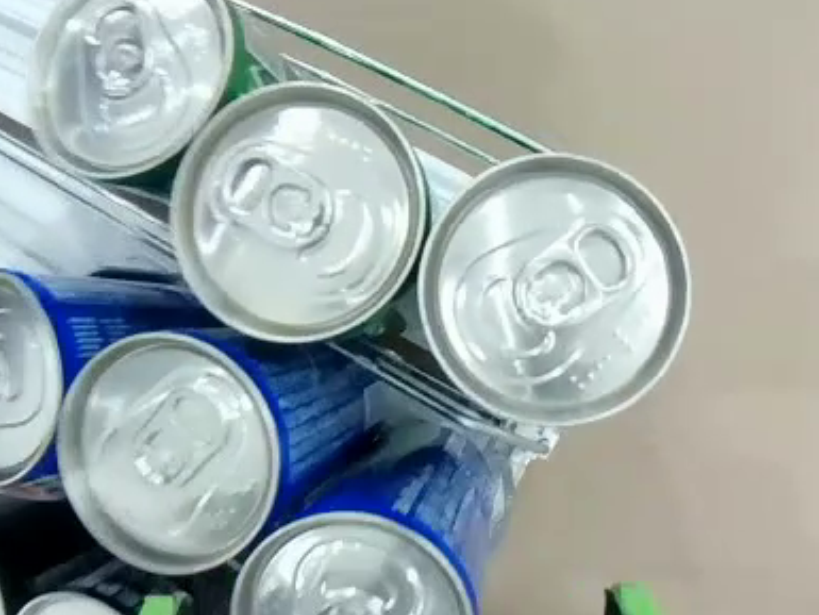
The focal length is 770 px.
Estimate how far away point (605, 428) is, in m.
0.284
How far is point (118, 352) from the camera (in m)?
0.156
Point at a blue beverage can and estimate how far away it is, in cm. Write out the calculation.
Location: (196, 435)
Endpoints: (213, 330), (213, 564)
Size in pixels = 564 − 330 = 234 px
True size ≈ 5.0 cm
Distance from the camera = focal length × true size ÷ size in pixels = 770 × 5.0 ÷ 234 = 16.5 cm
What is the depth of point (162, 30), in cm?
15.1
